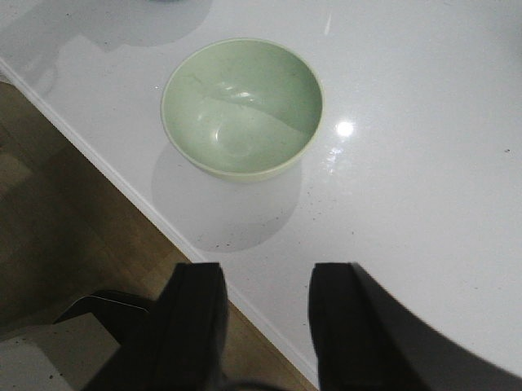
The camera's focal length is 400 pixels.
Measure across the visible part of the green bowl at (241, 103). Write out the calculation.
Physical span ~ 12.5 cm
Opposite edges: (179, 66), (304, 149)
Apparent span = sqrt((304 - 179)**2 + (149 - 66)**2) = 150 px
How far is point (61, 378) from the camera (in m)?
0.629
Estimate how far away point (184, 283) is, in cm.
10.1
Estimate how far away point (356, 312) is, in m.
0.090
